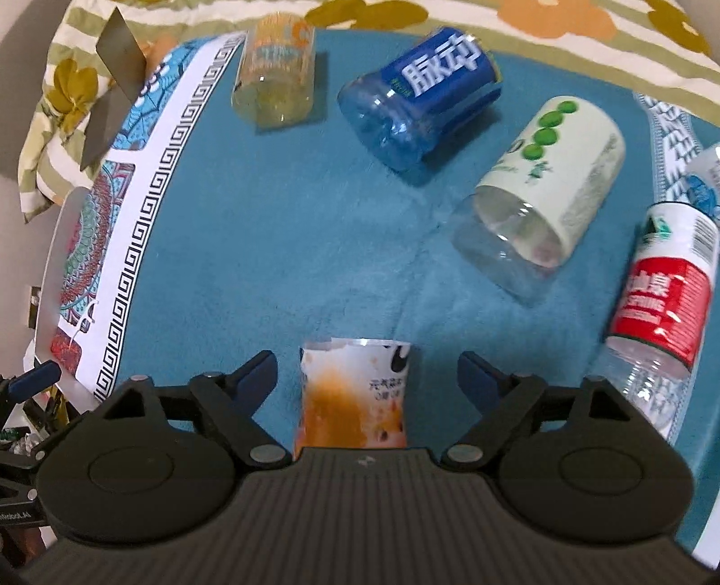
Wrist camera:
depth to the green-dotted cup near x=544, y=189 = 13 cm
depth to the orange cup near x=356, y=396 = 14 cm
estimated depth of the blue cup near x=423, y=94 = 16 cm
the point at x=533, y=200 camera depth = 13 cm
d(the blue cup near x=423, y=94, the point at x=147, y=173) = 26 cm
